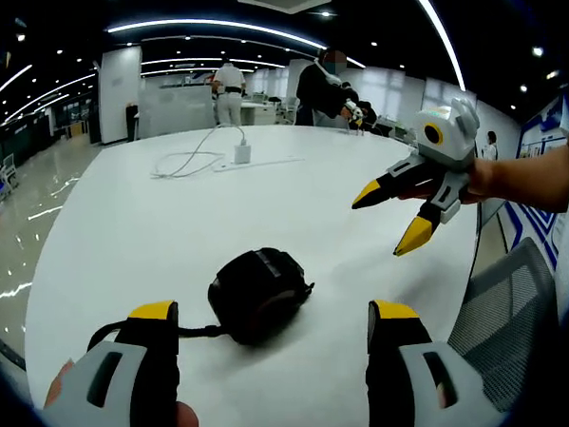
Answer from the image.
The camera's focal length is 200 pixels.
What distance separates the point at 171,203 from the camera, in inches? about 13.6 inches
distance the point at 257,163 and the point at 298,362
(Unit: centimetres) about 51.0 centimetres
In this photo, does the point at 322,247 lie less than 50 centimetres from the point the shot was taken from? yep
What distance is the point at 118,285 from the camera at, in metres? about 0.180 metres
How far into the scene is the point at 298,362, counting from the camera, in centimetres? about 15.5 centimetres
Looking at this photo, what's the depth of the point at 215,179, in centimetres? about 45.2 centimetres
